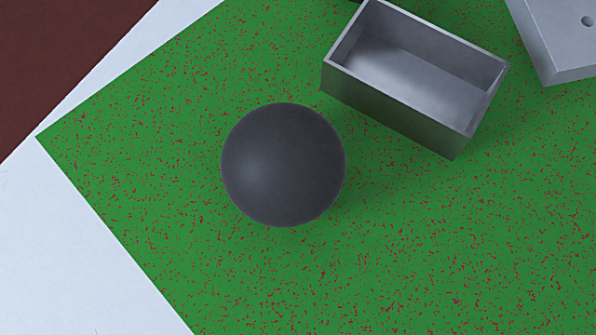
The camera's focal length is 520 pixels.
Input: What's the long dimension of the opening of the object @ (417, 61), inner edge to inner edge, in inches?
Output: approximately 3 inches
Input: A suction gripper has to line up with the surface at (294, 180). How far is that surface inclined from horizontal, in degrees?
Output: approximately 36°
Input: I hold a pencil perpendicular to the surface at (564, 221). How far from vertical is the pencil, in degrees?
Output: approximately 0°
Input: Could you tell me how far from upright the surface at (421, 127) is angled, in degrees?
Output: approximately 0°
